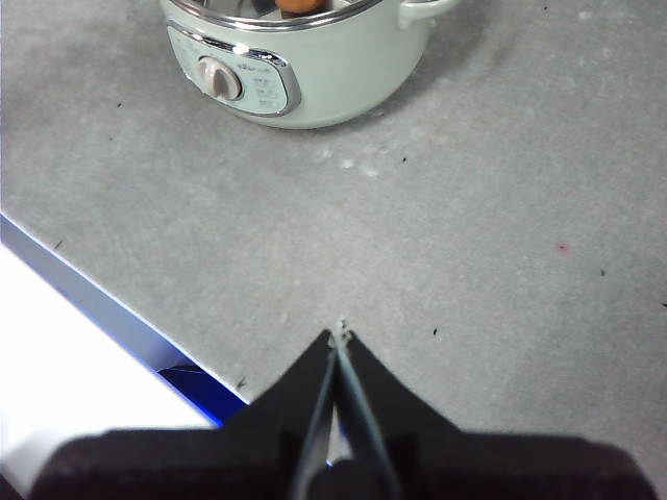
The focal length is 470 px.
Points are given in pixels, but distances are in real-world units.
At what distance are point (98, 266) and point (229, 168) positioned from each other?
147 millimetres

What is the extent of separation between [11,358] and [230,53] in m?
0.31

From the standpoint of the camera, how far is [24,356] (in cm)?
39.2

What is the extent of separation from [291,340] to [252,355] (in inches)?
1.32

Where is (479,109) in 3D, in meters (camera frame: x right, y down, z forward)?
(0.134, -0.135, 0.457)

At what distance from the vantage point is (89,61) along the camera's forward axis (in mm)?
512

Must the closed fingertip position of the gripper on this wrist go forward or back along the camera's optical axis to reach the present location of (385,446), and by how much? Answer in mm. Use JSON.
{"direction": "back", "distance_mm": 59}

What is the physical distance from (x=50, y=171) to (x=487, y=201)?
419mm

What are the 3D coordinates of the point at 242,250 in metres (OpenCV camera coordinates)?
(-0.089, 0.002, 0.420)

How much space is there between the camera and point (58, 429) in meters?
0.37

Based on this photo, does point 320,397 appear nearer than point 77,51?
Yes

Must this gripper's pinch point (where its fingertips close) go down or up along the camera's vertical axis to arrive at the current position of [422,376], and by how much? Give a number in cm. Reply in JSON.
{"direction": "down", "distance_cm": 7.5}

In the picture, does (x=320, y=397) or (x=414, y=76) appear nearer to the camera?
(x=320, y=397)

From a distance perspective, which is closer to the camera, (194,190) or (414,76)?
(194,190)

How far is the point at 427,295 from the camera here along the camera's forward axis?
1.289 ft

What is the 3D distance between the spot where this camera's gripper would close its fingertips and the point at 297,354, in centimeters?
25.8

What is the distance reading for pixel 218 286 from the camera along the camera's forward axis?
0.41 meters

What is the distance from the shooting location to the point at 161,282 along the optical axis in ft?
1.35

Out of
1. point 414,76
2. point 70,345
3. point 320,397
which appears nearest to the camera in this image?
point 320,397

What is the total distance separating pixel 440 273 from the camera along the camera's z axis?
1.310 ft

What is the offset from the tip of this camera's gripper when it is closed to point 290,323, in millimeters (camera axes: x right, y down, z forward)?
(-43, 37, 259)

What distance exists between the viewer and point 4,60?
0.52 metres

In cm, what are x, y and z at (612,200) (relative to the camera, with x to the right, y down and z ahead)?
(23.6, -4.2, 41.3)

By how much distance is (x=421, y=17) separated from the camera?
359 mm

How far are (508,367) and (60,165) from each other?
0.45 metres

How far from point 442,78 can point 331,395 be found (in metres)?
0.43

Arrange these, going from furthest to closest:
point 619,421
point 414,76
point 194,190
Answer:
point 414,76
point 194,190
point 619,421
